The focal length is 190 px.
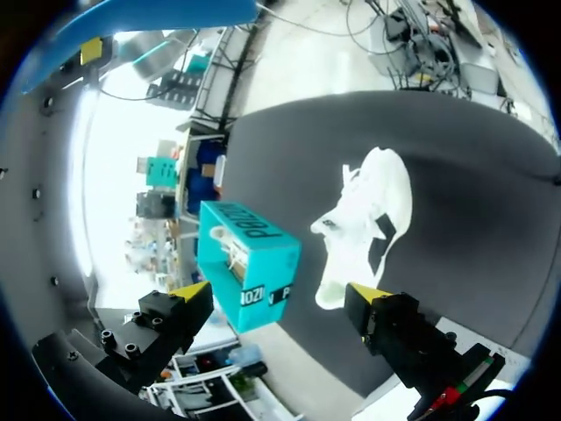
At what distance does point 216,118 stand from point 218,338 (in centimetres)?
361.4

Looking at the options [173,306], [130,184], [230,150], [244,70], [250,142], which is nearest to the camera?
[173,306]

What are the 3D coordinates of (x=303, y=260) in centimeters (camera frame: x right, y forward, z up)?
(5.9, 46.8, -11.9)

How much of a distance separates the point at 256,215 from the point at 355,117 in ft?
1.420

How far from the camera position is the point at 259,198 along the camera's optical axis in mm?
626

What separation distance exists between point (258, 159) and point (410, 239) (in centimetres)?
54.4

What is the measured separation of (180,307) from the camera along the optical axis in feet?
0.220

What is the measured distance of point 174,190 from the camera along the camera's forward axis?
238.1cm

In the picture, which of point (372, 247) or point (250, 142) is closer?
point (372, 247)

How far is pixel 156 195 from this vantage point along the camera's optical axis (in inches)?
82.20

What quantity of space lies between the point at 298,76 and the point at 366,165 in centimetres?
187.7

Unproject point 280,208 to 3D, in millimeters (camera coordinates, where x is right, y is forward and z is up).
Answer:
(-3, 545, 19)

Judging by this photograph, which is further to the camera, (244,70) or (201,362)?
(244,70)

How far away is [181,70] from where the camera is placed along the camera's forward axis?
168.5cm

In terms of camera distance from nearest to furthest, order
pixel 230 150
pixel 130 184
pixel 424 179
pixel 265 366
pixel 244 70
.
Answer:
pixel 424 179 → pixel 230 150 → pixel 265 366 → pixel 130 184 → pixel 244 70

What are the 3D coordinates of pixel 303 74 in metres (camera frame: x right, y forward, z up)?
(0.236, 1.504, 1.460)

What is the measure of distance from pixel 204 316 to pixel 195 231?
2969 mm

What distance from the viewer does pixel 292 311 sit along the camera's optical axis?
492 mm

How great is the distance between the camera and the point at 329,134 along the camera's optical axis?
0.405 metres

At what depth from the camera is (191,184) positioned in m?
2.405

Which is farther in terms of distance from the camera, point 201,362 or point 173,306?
point 201,362

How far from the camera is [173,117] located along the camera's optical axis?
7.252 feet

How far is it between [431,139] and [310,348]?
1.918 feet
